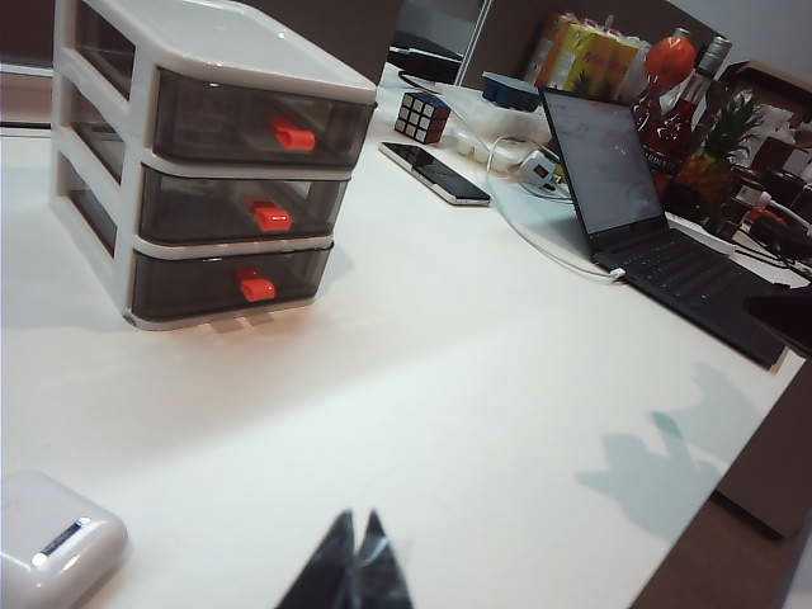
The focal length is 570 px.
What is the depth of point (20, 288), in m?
0.328
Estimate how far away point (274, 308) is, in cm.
39.4
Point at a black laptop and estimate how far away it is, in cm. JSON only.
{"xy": [687, 275], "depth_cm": 72.4}
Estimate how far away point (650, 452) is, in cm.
40.5
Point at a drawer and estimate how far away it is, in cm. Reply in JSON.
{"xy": [209, 121], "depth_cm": 27.9}
